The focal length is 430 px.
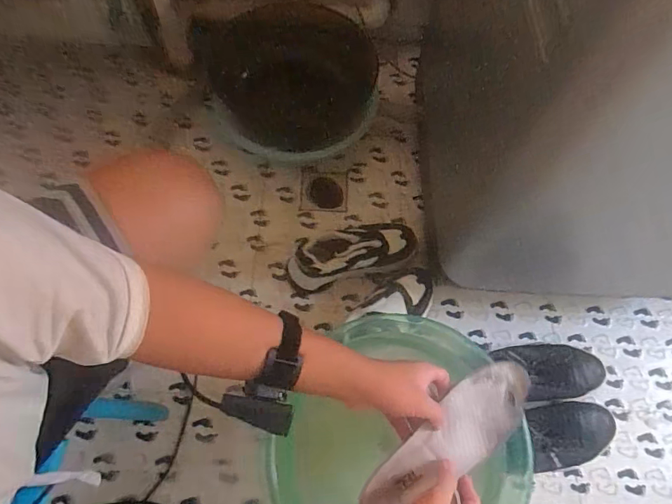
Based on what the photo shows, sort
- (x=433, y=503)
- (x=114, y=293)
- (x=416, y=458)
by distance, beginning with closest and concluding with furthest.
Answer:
(x=114, y=293), (x=433, y=503), (x=416, y=458)

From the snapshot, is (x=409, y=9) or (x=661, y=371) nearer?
(x=661, y=371)

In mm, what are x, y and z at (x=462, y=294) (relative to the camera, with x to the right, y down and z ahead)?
(259, 87, 866)

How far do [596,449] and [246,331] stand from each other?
0.664 meters

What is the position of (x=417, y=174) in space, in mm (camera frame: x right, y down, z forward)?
(187, -175, 969)

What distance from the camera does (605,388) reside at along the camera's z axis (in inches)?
31.28

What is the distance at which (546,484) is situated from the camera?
28.87 inches

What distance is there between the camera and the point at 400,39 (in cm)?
104.7

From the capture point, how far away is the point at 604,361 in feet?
2.683

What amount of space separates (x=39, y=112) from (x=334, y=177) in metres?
0.652

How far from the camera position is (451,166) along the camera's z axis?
946 mm

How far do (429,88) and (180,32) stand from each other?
1.934 ft

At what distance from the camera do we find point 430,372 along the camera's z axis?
19.17 inches

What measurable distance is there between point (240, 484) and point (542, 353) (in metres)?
0.568

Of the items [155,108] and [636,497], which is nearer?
[636,497]

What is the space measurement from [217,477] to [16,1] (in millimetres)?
746

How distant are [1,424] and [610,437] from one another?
85.6 centimetres

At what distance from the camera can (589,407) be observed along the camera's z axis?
2.450ft

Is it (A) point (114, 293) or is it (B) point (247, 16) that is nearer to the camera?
(A) point (114, 293)

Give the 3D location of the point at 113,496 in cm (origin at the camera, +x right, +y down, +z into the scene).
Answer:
(-35.3, 39.0, 70.1)

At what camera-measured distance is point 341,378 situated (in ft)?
1.417

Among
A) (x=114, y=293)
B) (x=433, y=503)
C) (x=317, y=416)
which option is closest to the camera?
(x=114, y=293)

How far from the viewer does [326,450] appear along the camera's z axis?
60.9cm
